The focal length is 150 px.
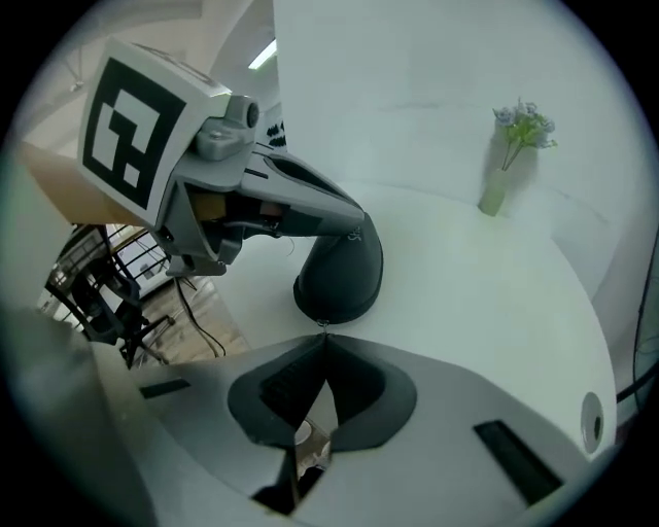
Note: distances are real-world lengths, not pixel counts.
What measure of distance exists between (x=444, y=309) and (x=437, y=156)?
493 mm

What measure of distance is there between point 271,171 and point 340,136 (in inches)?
26.23

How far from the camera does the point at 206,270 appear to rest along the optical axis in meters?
0.118

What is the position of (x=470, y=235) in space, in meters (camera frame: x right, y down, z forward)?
(0.271, -0.046, 0.235)

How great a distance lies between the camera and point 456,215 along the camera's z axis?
305 mm

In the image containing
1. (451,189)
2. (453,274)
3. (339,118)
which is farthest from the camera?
(339,118)

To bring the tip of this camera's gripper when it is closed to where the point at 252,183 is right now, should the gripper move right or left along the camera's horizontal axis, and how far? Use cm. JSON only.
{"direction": "left", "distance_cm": 3.4}

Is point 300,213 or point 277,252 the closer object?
point 300,213

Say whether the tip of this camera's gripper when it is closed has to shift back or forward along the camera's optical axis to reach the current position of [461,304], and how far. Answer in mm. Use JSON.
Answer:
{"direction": "forward", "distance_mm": 25}

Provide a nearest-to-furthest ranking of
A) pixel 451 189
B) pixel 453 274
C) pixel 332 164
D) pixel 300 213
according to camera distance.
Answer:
1. pixel 300 213
2. pixel 453 274
3. pixel 451 189
4. pixel 332 164

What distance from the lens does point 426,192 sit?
1.471 feet

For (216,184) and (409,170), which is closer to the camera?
(216,184)

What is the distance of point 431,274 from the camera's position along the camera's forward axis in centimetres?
17.2

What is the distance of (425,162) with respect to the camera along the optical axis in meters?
0.406

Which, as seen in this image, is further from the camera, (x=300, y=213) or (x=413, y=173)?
(x=413, y=173)

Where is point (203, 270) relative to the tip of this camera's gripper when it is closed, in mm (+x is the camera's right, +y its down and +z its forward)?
(-104, -43, 10)

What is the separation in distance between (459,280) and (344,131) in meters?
0.676

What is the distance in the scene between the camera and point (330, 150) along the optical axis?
2.061 feet

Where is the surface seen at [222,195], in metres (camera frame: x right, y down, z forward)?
(-0.056, -0.034, 0.071)

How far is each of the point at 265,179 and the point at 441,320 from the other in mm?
185

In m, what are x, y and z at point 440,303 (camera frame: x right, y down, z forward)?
(0.117, 0.046, 0.139)

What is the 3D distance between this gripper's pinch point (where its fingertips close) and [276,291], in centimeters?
9.4

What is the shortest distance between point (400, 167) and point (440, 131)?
18.0 centimetres

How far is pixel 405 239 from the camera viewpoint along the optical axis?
24.0cm

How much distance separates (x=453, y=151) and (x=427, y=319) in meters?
0.510

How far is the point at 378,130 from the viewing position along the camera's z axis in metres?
0.449

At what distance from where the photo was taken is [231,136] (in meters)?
0.065
